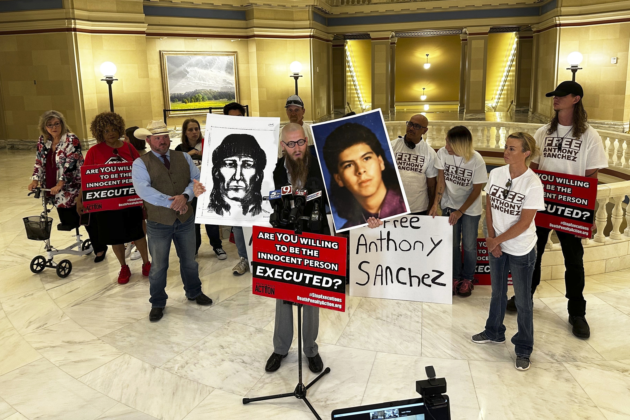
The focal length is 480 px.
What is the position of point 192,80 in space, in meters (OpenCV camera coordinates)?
(-4.84, -5.11, 18.88)

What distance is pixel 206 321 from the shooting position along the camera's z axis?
17.1 ft

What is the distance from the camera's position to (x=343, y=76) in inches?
991

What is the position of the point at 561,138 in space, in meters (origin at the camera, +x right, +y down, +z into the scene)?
(2.44, -0.71, 4.74)

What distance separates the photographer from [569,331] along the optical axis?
4719mm

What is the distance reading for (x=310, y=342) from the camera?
4.20 meters

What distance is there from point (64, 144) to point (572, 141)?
5997 mm

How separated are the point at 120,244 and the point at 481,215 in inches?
246

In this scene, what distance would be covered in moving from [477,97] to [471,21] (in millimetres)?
3434

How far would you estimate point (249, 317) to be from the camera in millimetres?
5293

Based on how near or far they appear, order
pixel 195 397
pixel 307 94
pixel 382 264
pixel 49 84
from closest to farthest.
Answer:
1. pixel 195 397
2. pixel 382 264
3. pixel 49 84
4. pixel 307 94

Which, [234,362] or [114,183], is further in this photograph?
[114,183]

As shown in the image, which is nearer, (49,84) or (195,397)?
(195,397)

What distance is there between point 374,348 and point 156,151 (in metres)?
2.96

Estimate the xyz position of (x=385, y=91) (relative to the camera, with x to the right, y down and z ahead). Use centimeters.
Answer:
(349, -587, 2378)

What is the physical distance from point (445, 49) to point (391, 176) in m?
28.6

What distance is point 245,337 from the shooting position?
16.0 feet

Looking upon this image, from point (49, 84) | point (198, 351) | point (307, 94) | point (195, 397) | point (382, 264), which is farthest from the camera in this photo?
point (307, 94)

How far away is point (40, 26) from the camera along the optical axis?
49.9 ft

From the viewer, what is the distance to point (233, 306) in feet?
18.2

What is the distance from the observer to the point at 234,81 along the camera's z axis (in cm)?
1961

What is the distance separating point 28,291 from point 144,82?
12474mm

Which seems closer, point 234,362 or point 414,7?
point 234,362
